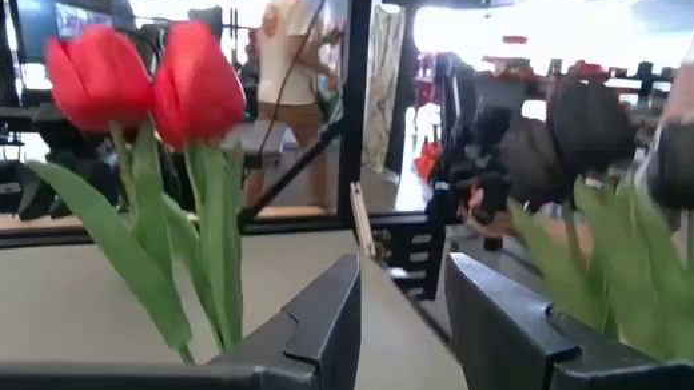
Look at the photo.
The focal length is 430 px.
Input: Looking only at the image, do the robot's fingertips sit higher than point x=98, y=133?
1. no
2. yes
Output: 1. no
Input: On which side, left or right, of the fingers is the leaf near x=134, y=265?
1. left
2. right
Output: 1. left
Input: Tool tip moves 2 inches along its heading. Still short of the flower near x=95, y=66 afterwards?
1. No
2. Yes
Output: 2. Yes
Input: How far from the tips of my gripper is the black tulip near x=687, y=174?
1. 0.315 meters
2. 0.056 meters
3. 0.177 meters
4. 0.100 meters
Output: 3. 0.177 meters
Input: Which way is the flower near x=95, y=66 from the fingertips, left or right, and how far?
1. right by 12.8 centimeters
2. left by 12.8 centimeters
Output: 2. left by 12.8 centimeters
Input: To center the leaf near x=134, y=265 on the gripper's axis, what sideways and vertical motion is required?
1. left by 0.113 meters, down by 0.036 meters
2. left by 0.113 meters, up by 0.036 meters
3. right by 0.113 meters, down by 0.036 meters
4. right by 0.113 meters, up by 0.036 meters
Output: 1. left by 0.113 meters, down by 0.036 meters
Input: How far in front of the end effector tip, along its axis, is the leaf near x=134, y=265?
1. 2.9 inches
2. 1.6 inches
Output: 1. 2.9 inches
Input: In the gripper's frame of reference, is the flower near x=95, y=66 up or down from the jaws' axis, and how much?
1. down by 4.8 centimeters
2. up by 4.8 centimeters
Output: 2. up by 4.8 centimeters
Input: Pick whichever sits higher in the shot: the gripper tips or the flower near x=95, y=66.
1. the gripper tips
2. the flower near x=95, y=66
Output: 2. the flower near x=95, y=66
